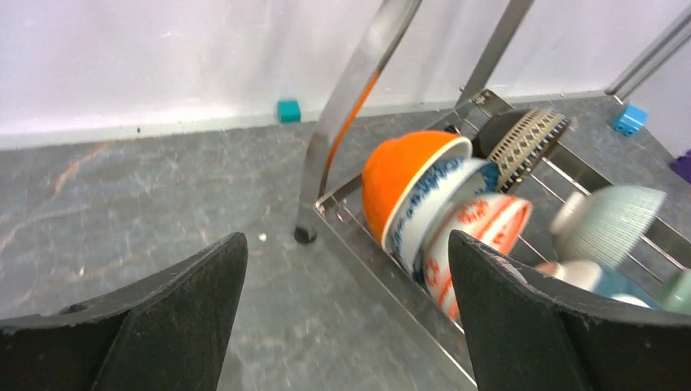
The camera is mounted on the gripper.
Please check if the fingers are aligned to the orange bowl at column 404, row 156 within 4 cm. No.
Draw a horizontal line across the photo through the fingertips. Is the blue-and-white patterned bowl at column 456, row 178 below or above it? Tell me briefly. In the photo, the blue-and-white patterned bowl at column 456, row 178 is above the fingertips.
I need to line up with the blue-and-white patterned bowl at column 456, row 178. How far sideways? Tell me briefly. Estimate: 7.9 cm to the right.
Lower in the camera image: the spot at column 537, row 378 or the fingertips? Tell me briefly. The spot at column 537, row 378 is lower in the camera image.
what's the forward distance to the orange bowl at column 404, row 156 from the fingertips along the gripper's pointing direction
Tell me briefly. Still 11.5 cm.
